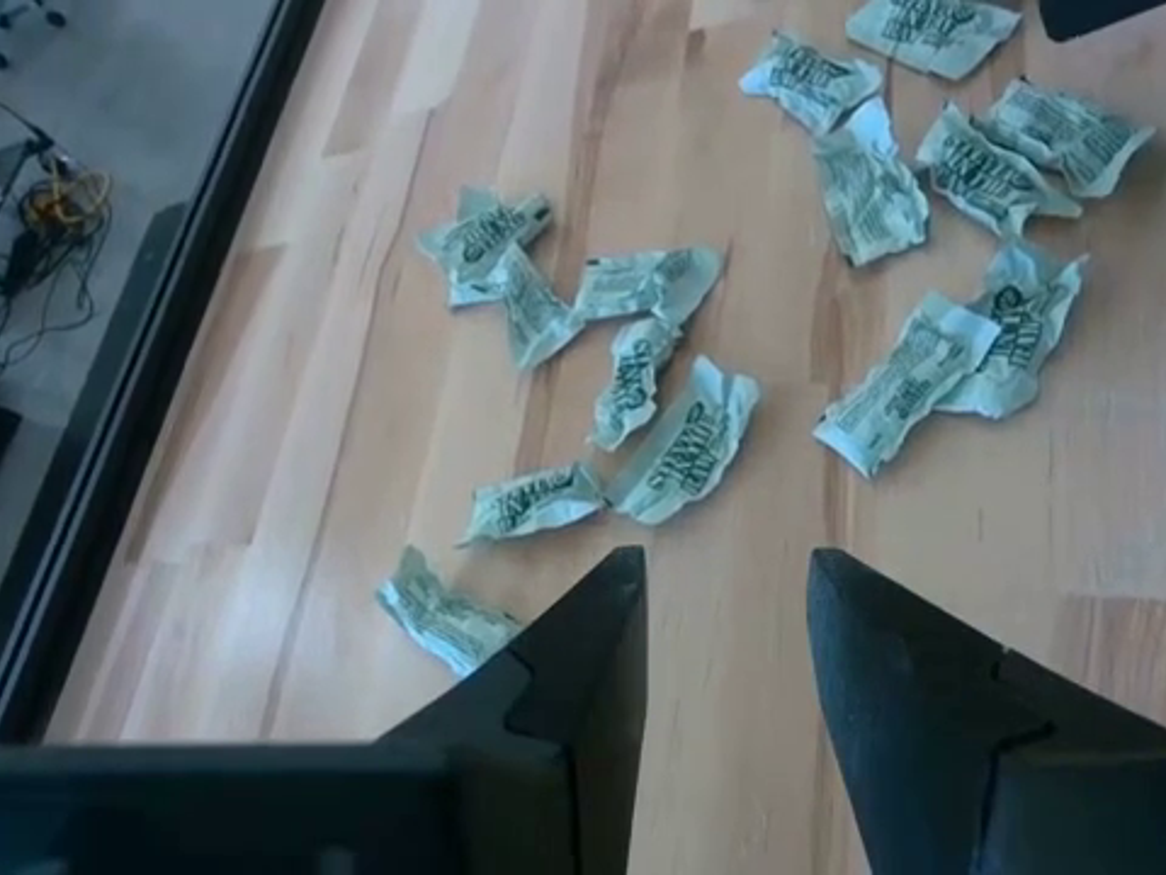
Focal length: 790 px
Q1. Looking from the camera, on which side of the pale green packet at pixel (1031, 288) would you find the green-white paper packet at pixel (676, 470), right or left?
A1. left

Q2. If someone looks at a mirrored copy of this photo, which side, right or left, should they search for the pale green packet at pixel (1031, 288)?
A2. left

